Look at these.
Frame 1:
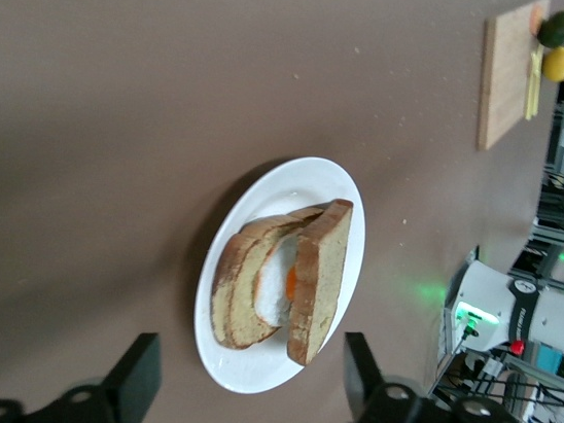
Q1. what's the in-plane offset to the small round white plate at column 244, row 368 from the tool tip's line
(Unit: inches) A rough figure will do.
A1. left 1; down 4

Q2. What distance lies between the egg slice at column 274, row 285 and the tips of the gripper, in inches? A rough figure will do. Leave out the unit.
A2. 7

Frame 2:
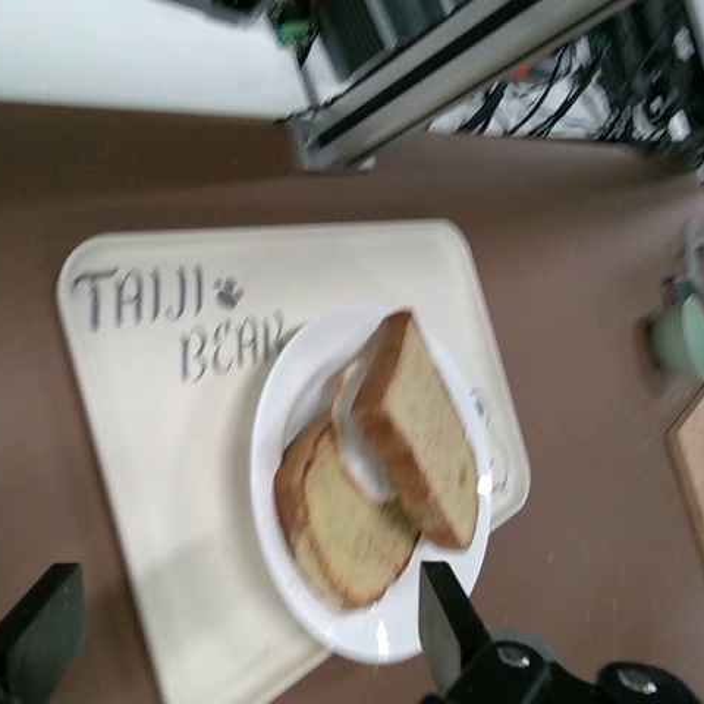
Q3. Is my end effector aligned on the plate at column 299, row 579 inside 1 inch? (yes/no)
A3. no

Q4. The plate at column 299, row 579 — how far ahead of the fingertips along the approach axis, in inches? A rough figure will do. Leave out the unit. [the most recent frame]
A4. 6

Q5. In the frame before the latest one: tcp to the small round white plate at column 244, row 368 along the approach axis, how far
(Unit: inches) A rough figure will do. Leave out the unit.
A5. 7

